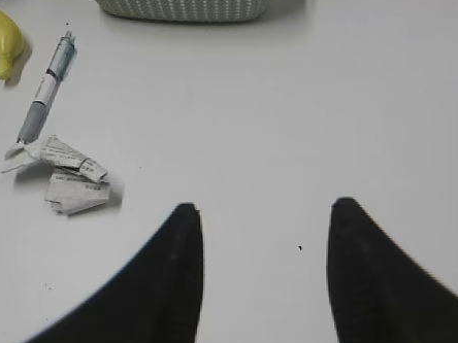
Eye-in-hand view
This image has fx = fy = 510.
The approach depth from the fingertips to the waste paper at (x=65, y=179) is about 22.8 cm.
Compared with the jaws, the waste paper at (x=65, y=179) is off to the left.
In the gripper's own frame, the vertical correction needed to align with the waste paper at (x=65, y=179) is 11.3 cm down.
